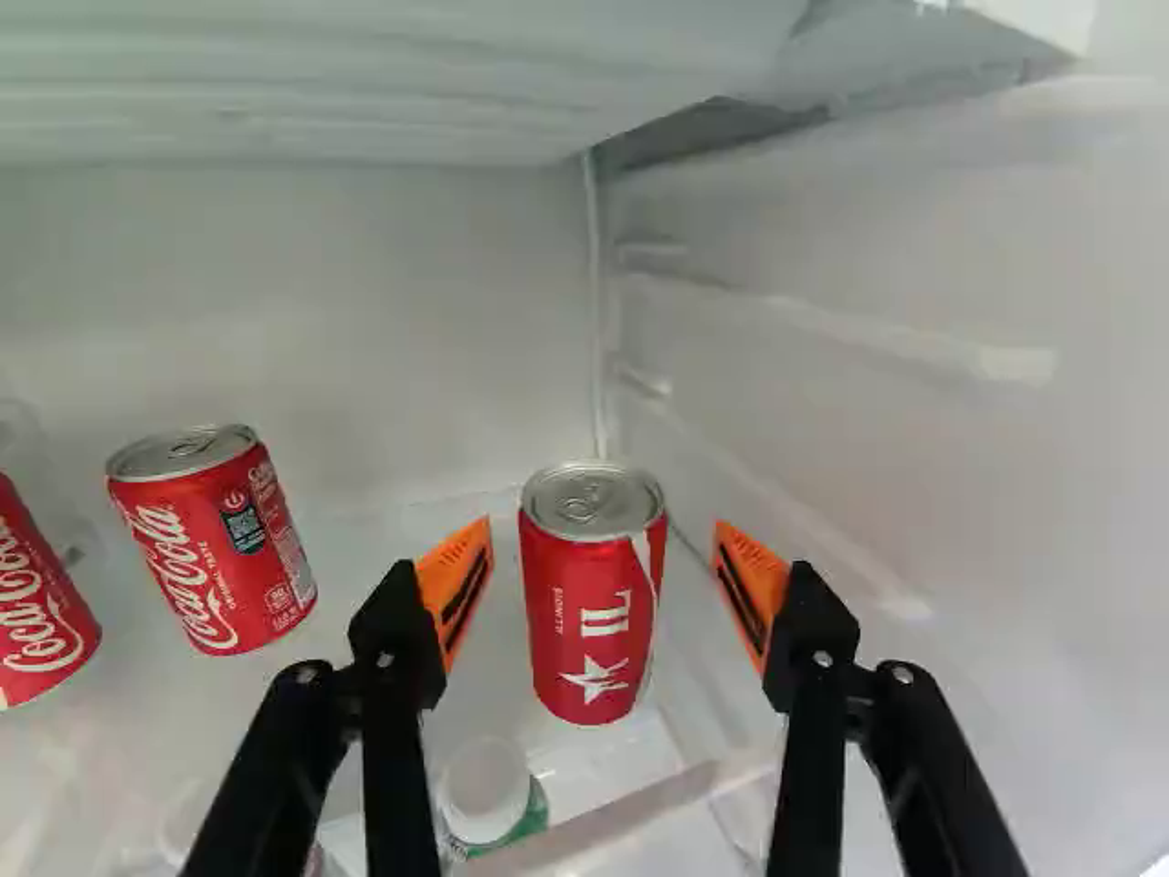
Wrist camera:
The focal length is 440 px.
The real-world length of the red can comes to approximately 111 mm.
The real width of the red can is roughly 52 mm.
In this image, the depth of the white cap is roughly 193 mm.
